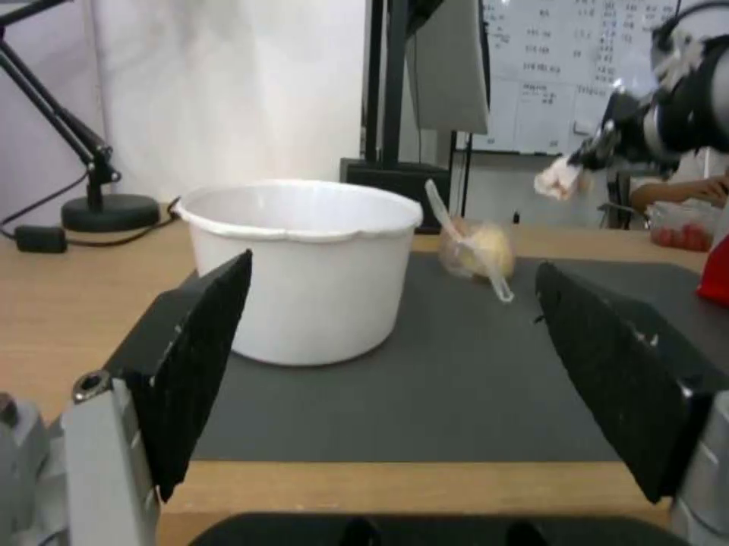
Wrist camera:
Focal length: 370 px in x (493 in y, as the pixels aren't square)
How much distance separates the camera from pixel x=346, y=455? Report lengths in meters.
Approximately 0.242 m.

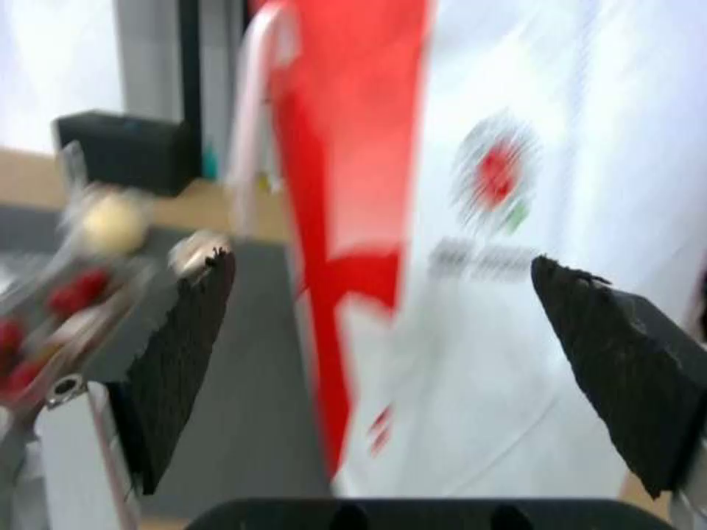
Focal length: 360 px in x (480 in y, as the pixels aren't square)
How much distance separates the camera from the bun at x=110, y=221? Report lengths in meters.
Approximately 0.485 m.

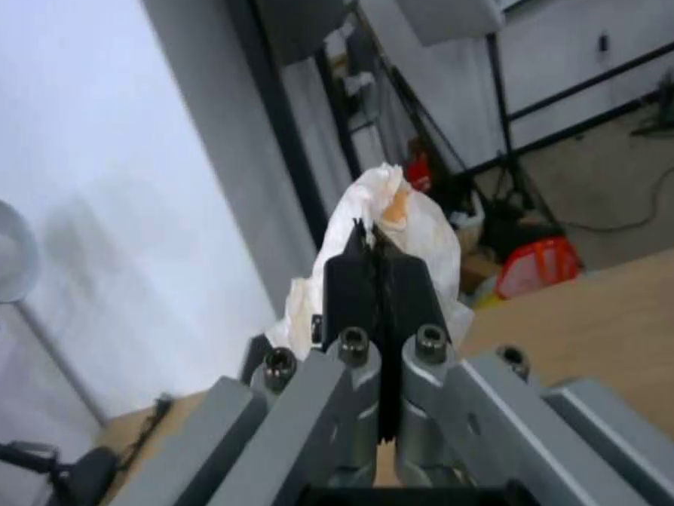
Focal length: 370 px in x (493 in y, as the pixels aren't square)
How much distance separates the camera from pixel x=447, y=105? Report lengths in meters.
Approximately 2.742 m.

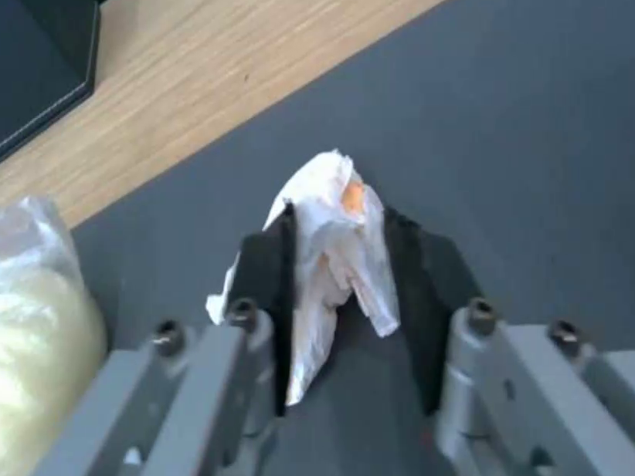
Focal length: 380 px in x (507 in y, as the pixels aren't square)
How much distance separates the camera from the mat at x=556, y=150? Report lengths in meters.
Approximately 0.145 m.

